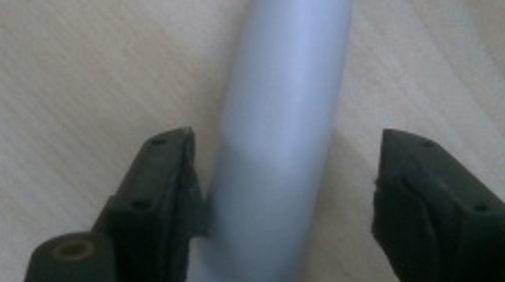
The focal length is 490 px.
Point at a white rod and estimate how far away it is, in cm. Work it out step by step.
Pixel: (292, 47)
Opposite edges: (223, 124), (325, 146)
Span in the image = √((325 − 223)² + (146 − 124)²) = 104 px
Actual span ≈ 2.4 cm
Distance from the camera = focal length × actual span ÷ span in the image = 490 × 2.4 ÷ 104 = 11.3 cm
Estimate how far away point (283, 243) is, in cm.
10.9
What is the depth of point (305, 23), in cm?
10.9
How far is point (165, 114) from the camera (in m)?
0.122
